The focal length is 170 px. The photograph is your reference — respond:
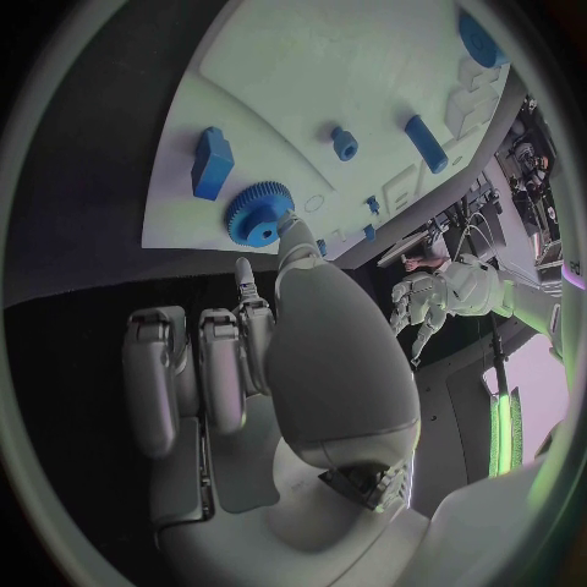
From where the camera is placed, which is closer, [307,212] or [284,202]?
[284,202]

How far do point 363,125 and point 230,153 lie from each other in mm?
86

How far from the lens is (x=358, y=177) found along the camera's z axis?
0.460 ft

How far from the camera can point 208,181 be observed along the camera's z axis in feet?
0.217

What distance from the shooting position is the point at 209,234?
13.3cm

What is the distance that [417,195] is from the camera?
0.763 feet

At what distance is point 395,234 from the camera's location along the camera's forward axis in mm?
464

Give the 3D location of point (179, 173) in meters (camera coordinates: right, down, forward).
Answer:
(-0.064, -0.057, 0.074)

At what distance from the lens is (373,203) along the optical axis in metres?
0.196

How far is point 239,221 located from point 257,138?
53mm

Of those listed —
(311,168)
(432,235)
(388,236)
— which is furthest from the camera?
(432,235)

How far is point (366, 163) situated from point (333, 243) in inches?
7.04

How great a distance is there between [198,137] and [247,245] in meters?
0.083

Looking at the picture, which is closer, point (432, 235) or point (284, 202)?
point (284, 202)

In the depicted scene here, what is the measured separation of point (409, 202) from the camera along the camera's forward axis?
0.808 feet

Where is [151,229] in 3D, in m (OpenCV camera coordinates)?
(-0.102, -0.038, 0.094)

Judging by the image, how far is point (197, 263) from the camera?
17.2cm

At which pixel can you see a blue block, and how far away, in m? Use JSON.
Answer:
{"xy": [209, 163], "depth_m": 0.059}
